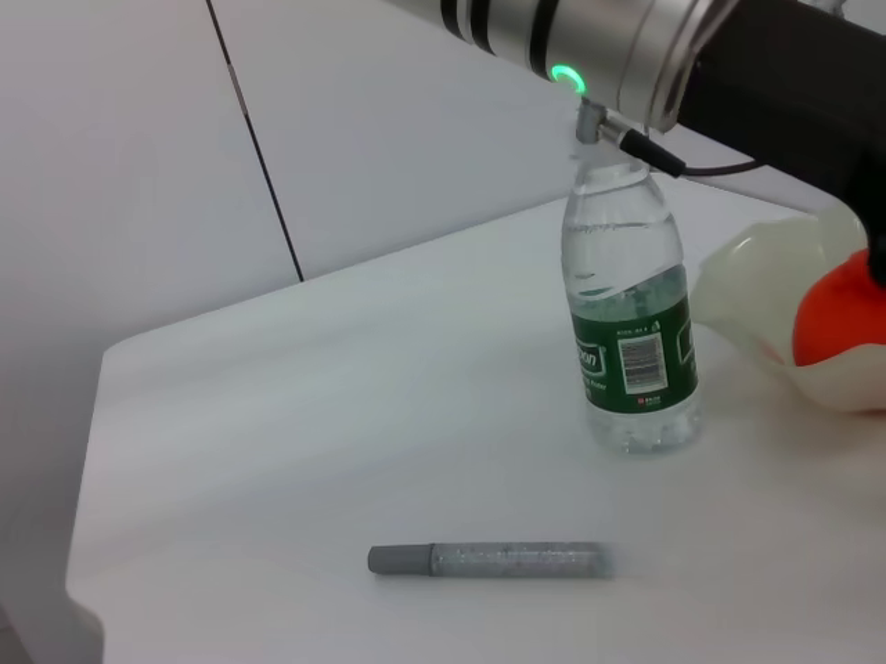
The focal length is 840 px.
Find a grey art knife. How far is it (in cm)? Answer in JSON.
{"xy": [486, 559], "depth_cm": 37.9}
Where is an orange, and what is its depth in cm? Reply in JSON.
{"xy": [838, 325], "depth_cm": 42.9}
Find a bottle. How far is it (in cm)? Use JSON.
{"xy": [631, 332], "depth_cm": 40.7}
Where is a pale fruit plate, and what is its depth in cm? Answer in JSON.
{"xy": [755, 299], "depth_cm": 51.8}
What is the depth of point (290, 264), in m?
0.852
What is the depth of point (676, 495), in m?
0.408
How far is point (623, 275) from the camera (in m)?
0.400
